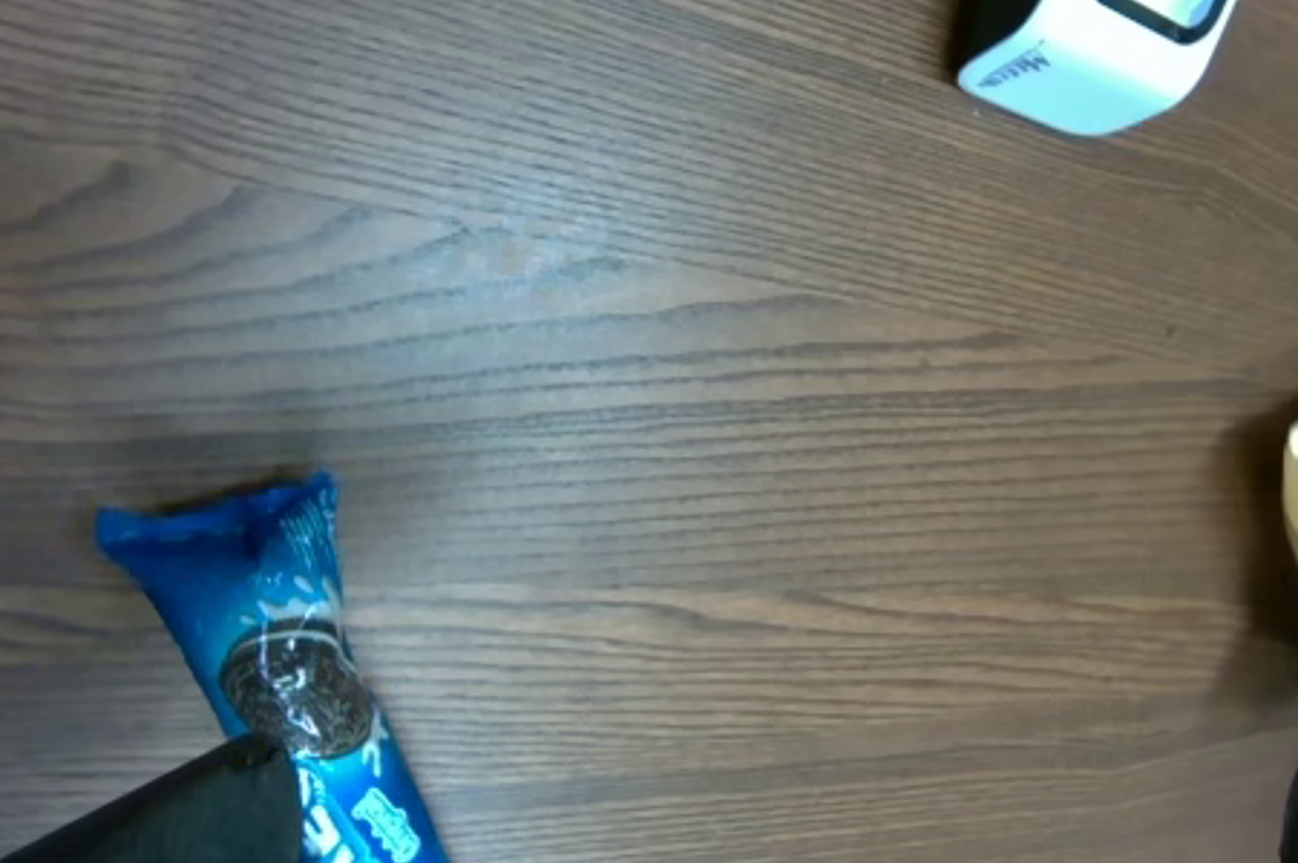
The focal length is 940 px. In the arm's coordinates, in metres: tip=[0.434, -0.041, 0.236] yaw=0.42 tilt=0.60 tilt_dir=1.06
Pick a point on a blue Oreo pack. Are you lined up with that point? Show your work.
Blue Oreo pack: at (234, 565)
Going straight down, the gripper lands at: (415, 484)
Gap right in the picture ≈ -0.052 m
Gap up in the picture ≈ -0.016 m
Picture right, in the arm's axes = (cos(yaw), sin(yaw)) = (cos(0.42), sin(0.42)) = (0.913, 0.408)
Picture up, in the arm's axes = (-sin(yaw), cos(yaw)) = (-0.408, 0.913)
Move = gap right × picture right + gap up × picture up = -0.052 × (0.913, 0.408) + (-0.016) × (-0.408, 0.913) = (-0.041, -0.036) m
New position = tip + move = (0.434, -0.041) + (-0.041, -0.036) = (0.393, -0.077) m
Length of the move = √((-0.041)² + (-0.036)²) = 0.055 m
Lined up (within 0.02 m)? 0.055 ≥ 0.02, so no
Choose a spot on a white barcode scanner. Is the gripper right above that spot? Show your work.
White barcode scanner: at (1097, 10)
Going straight down, the gripper lands at: (415, 484)
Gap right in the picture ≈ 0.231 m
Gap up in the picture ≈ 0.172 m
Picture right, in the arm's axes = (cos(yaw), sin(yaw)) = (cos(0.42), sin(0.42)) = (0.913, 0.408)
Picture up, in the arm's axes = (-sin(yaw), cos(yaw)) = (-0.408, 0.913)
Move = gap right × picture right + gap up × picture up = 0.231 × (0.913, 0.408) + 0.172 × (-0.408, 0.913) = (0.141, 0.251) m
New position = tip + move = (0.434, -0.041) + (0.141, 0.251) = (0.575, 0.210) m
Length of the move = √(0.141² + 0.251²) = 0.288 m
Lined up (within 0.02 m)? 0.288 ≥ 0.02, so no
